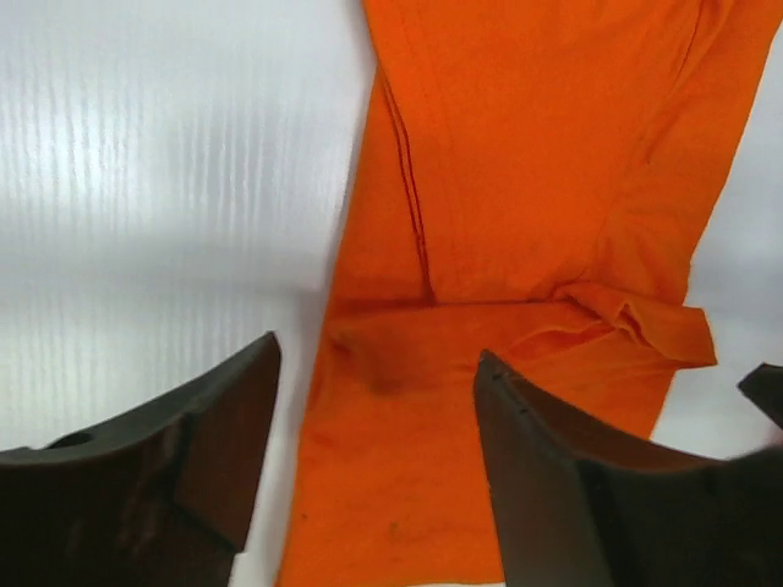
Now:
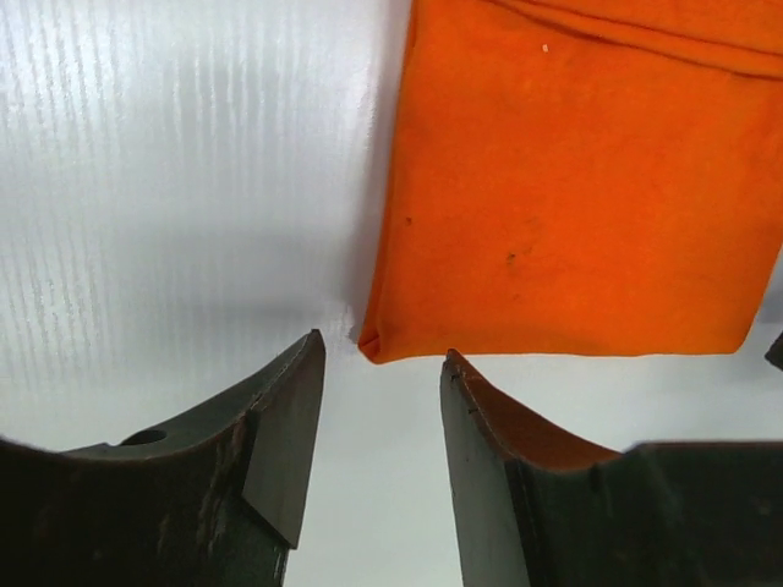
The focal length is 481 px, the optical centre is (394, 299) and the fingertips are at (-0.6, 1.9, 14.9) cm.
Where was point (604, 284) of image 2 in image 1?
[476, 538]
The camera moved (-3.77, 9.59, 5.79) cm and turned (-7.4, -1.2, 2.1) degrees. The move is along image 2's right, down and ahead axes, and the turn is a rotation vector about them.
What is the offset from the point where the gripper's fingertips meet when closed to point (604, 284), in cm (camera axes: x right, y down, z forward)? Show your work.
Match in image 1: (476, 538)
Lens distortion: small
With the camera's turn undone = (476, 538) rotated by (7.4, 1.2, -2.1) degrees = (489, 462)
Shift in y = 462 - 284 = 178 px
Pixels from centre = 462 - 299 = 163 px
Depth = (focal length * move down - pixels from centre * move ahead) / shift = (481 * 9.59 - 163 * 5.79) / 178 = (4612.79 - 943.77) / 178 = 3669.02 / 178 = 20.6 cm
Right of the camera = (x - centre x) * depth / focal length = (604 - 394) * 20.6 / 481 = 9.0 cm
Down from the camera = (y - centre y) * depth / focal length = (284 - 299) * 20.6 / 481 = -0.6 cm
From the fingertips = (right, down, depth) - fingertips = (9.0, -0.6, 20.6) - (-0.6, 1.9, 14.9) = (9.6, -2.5, 5.7) cm
Would closing now pinch that exact spot? no
